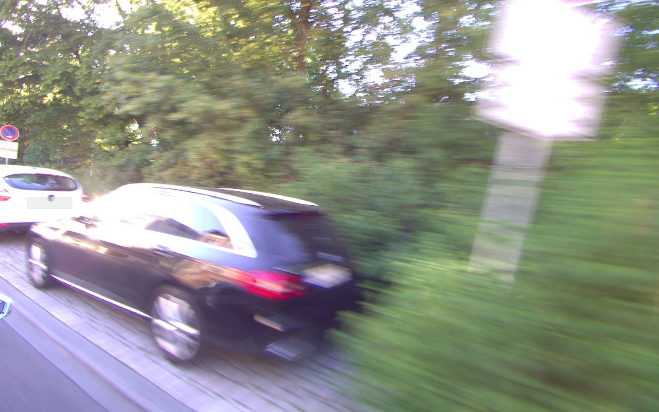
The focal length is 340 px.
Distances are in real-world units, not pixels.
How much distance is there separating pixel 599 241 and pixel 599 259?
0.19 metres

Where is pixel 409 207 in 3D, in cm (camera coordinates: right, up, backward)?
(92, 8, -392)

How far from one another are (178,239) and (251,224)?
2.36ft

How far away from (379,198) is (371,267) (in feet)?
3.87

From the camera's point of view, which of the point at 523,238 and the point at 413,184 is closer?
the point at 523,238

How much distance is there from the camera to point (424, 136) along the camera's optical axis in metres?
4.38

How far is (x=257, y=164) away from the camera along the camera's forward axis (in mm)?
5623

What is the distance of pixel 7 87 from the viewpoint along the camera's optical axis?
1092 centimetres

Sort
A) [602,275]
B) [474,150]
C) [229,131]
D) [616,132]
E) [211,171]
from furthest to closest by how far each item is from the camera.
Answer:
1. [229,131]
2. [211,171]
3. [474,150]
4. [616,132]
5. [602,275]

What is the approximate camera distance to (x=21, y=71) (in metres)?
10.2

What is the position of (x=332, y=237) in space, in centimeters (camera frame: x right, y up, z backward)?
(1, -22, -344)

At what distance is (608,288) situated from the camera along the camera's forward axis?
1.39 m

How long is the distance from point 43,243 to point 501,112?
16.4 feet

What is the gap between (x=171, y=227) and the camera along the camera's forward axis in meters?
3.17

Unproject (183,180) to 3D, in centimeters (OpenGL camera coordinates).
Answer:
(-341, 76, -783)

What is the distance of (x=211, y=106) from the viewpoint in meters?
5.15

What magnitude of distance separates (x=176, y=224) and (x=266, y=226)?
3.20 feet

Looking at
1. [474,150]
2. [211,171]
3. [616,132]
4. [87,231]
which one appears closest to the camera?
[616,132]

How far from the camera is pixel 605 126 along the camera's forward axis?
2474 millimetres

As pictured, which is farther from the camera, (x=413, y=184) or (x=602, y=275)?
(x=413, y=184)

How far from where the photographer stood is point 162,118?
564 cm

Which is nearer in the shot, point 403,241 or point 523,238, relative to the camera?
point 523,238

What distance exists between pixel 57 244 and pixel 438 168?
474cm
